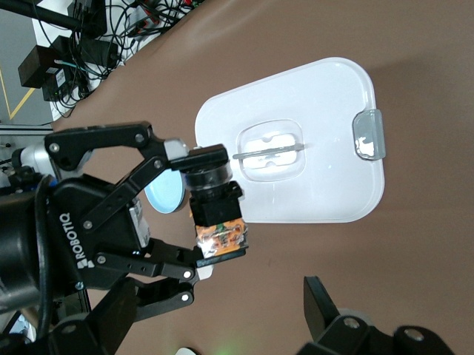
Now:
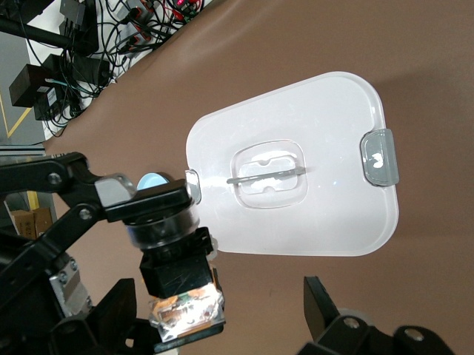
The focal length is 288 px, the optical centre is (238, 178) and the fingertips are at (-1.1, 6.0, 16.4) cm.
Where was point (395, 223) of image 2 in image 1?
[381, 193]
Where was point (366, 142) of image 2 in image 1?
[358, 121]
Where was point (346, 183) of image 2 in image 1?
[339, 158]
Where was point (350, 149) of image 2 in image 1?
[344, 127]
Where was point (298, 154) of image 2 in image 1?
[297, 132]
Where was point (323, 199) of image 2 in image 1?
[318, 172]
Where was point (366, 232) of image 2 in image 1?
[355, 201]
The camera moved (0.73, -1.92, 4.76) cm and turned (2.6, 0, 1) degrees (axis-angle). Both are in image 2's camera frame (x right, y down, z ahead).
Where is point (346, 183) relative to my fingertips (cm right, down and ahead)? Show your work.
Same point in image 1: (339, 158)
Lens distortion: small
Without the rotation = (339, 158) rotated by (-2.6, 0, -1) degrees = (339, 169)
Disparity in y = 169 − 183 = -14 px
Pixels from centre = 169 − 178 = -9 px
Depth = (focal length × move down − pixels from centre × move ahead) ÷ disparity = (288 × (-1.92) − (-9) × 4.76) ÷ (-14) = (-552.96 − (-42.84)) ÷ (-14) = -510.12 ÷ (-14) = 36.4 cm
Right of the camera = (x − centre x) × depth ÷ focal length = (346 − 238) × 36.4 ÷ 288 = 13.6 cm
Down from the camera = (y − centre y) × depth ÷ focal length = (183 − 178) × 36.4 ÷ 288 = 0.6 cm
From the fingertips = (right, down, depth) − fingertips = (13.6, 0.6, 36.4) − (-1.1, 6.0, 16.4) = (14.7, -5.4, 20.0) cm
Between the fingers? no
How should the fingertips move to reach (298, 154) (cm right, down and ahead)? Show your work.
Same point in image 1: (297, 132)
Lens distortion: small
Without the rotation = (297, 132) rotated by (-2.6, 0, -1) degrees = (296, 144)
Disparity in y = 144 − 154 = -10 px
Pixels from centre = 144 − 178 = -34 px
Depth = (focal length × move down − pixels from centre × move ahead) ÷ disparity = (288 × (-1.92) − (-34) × 4.76) ÷ (-10) = (-552.96 − (-161.84)) ÷ (-10) = -391.12 ÷ (-10) = 39.1 cm
Right of the camera = (x − centre x) × depth ÷ focal length = (298 − 238) × 39.1 ÷ 288 = 8.1 cm
Down from the camera = (y − centre y) × depth ÷ focal length = (154 − 178) × 39.1 ÷ 288 = -3.3 cm
From the fingertips = (right, down, depth) − fingertips = (8.1, -3.3, 39.1) − (-1.1, 6.0, 16.4) = (9.2, -9.3, 22.7) cm
Between the fingers? no
